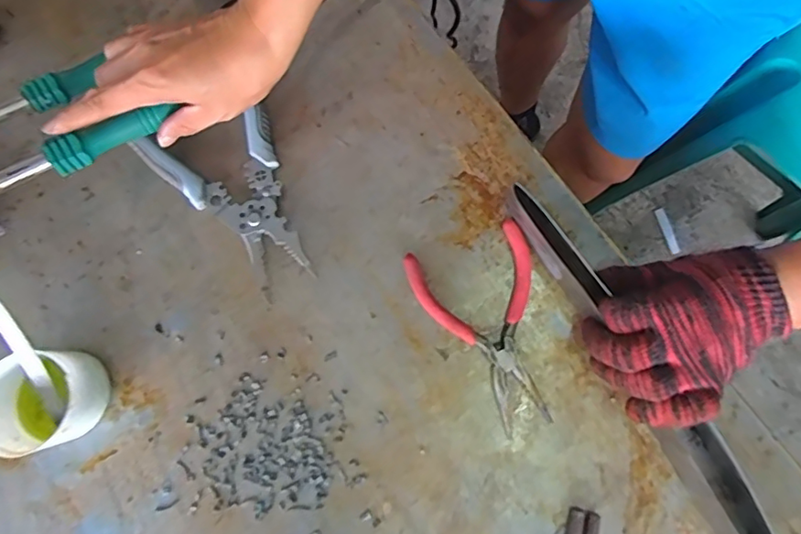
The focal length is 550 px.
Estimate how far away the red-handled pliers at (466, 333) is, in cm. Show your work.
Edge pixels: (407, 253), (549, 422)
True size across the line of sight: about 16.9 cm
Size in the image = sqrt((549 - 407)^2 + (422 - 253)^2) = 221 px
Distance from the camera = focal length * true size / size in the image = 550 * 16.9 / 221 = 42.1 cm
